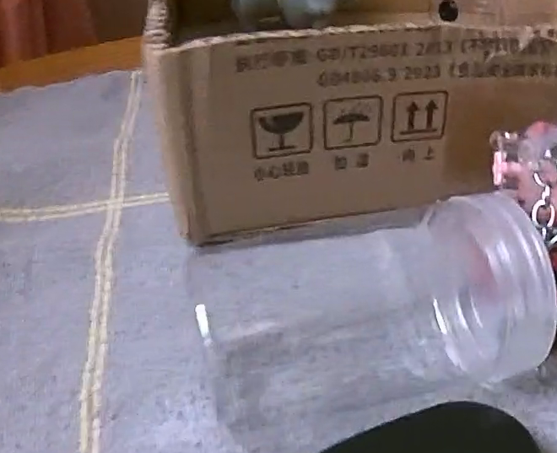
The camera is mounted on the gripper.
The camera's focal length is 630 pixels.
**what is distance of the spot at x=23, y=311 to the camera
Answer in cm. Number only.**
21.1

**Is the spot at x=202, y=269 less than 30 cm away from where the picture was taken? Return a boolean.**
True

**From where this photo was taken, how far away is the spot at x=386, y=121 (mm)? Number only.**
216

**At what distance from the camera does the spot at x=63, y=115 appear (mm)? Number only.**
333

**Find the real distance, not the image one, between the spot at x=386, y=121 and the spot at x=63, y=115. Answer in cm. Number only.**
19.5

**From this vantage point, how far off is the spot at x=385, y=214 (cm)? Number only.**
23.9

